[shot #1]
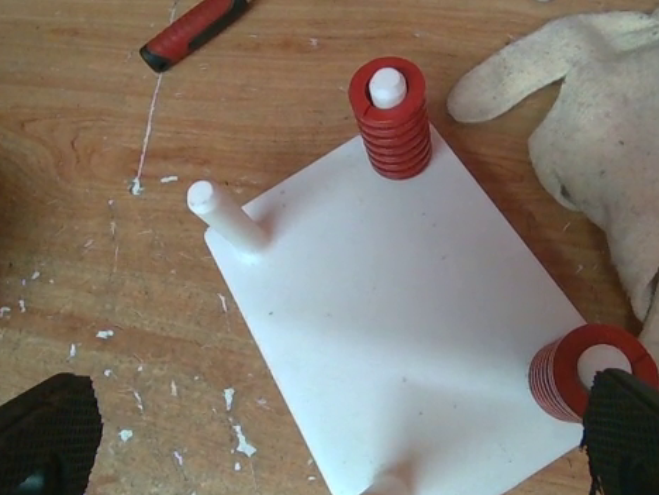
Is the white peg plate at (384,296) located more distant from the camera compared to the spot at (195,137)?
Nope.

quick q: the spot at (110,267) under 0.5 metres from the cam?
Yep.

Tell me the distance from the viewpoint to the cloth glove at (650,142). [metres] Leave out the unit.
0.22

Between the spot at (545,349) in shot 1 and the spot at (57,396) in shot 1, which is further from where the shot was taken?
spot at (545,349) in shot 1

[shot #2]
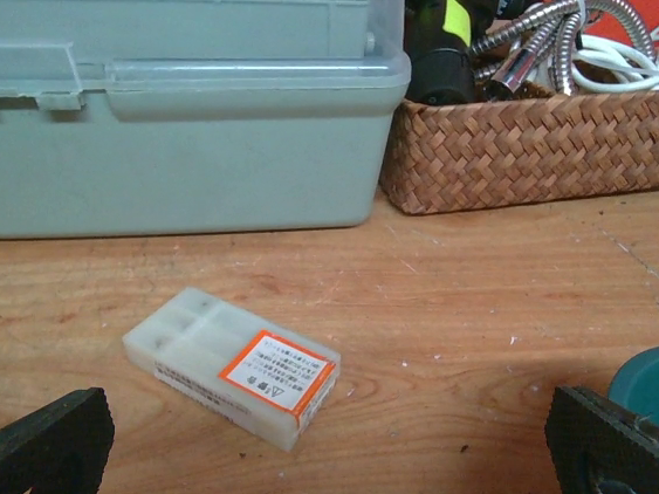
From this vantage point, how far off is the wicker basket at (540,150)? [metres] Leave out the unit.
0.33

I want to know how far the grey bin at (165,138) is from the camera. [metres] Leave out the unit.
0.26

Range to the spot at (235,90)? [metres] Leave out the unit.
0.25

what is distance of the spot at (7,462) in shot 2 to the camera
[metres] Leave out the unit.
0.07

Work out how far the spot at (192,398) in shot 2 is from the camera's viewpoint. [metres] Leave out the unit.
0.21

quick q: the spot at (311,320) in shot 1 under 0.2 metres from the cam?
Nope.

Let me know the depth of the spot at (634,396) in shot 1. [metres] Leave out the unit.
0.08

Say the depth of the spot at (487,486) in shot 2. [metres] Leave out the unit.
0.18

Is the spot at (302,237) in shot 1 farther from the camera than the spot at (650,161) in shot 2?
Nope.

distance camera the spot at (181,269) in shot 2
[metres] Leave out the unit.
0.29

